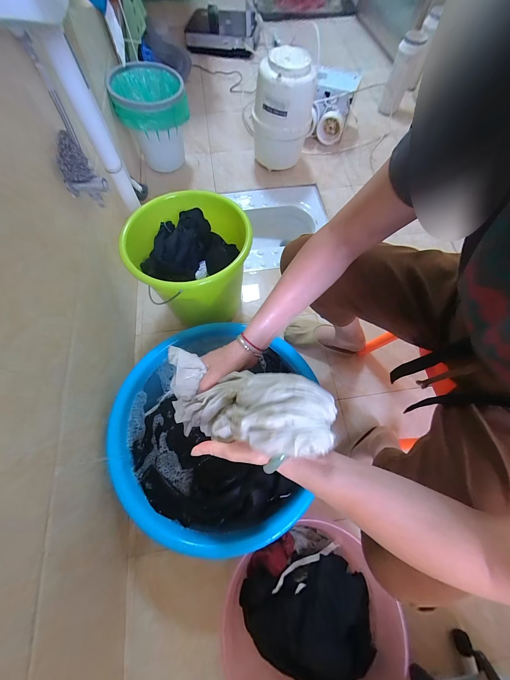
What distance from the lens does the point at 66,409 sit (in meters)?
0.488

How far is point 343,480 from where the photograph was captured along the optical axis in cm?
28.4

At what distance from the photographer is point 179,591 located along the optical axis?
1.948 ft

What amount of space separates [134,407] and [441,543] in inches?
23.92

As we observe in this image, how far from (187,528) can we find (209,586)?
0.207 meters

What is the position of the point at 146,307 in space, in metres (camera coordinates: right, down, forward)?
(-0.366, -0.109, 0.851)

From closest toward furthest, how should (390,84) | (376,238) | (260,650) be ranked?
(376,238) → (260,650) → (390,84)

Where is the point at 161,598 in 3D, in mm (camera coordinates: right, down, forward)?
(-218, 601, 589)

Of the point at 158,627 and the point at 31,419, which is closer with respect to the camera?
the point at 31,419

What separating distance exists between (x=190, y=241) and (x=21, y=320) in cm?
40.3

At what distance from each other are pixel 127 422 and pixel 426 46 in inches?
74.73

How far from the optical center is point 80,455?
506 mm

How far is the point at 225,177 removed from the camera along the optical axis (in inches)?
43.18

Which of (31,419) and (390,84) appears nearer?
(31,419)

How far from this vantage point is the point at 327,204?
1126 millimetres

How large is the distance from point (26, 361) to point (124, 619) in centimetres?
62.9

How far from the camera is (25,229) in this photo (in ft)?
1.439

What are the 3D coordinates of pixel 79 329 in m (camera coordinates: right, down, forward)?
(-0.382, -0.023, 0.551)

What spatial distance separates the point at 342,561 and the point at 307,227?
1.161m

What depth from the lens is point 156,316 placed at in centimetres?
85.3

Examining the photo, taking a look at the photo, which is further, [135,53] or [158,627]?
[135,53]

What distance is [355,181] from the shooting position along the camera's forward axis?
1136 millimetres

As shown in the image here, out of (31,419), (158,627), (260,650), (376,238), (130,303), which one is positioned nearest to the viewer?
(376,238)
